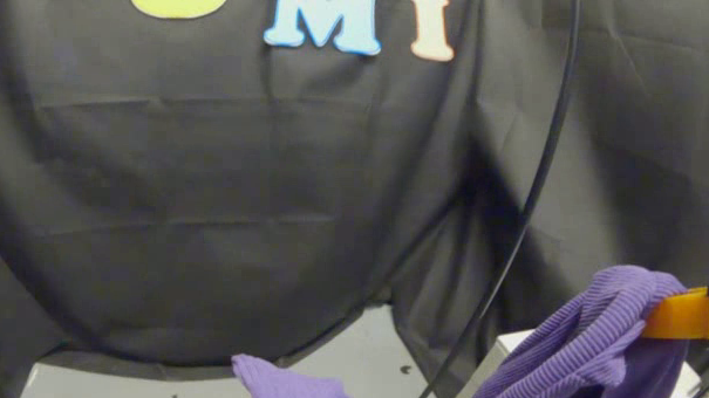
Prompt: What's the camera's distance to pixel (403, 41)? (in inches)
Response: The depth is 44.2 inches.

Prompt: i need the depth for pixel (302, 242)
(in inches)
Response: 43.3 inches or so.

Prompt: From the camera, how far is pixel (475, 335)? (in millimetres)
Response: Maybe 1226 millimetres.

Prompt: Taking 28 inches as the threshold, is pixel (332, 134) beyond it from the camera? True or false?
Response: True

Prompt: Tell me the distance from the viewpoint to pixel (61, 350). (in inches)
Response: Close to 30.0 inches.

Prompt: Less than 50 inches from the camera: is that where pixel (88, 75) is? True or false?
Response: True

